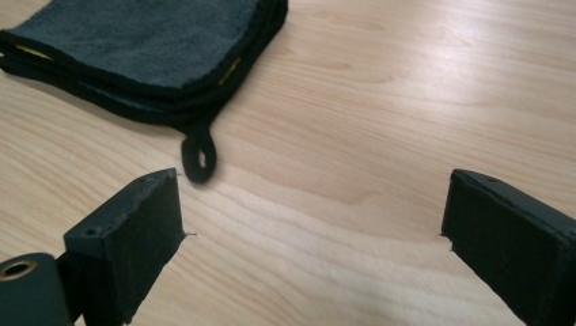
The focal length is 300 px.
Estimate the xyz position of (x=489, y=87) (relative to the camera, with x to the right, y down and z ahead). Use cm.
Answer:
(14.4, -5.3, 20.8)

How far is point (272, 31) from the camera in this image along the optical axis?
0.25 meters

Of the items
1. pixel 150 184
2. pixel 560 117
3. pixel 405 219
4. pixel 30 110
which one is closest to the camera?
pixel 150 184

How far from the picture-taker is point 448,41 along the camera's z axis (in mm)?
238

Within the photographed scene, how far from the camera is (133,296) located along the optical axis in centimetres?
6.7

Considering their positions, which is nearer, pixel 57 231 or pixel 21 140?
pixel 57 231

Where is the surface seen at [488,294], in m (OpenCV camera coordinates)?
(0.094, 0.062, 0.138)

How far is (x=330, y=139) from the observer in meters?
0.19

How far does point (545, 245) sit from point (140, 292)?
0.293 feet

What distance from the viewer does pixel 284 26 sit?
0.849ft

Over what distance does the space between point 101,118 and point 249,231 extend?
14.1 centimetres

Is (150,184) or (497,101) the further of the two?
(497,101)

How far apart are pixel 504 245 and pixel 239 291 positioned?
0.372ft

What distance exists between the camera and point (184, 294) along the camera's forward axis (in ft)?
0.47

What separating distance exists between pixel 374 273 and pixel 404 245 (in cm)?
2.2

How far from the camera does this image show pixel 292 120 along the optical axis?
20.0cm

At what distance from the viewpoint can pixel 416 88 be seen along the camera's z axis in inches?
8.28

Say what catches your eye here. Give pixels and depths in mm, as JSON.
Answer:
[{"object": "cloth", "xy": [143, 46], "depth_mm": 238}]
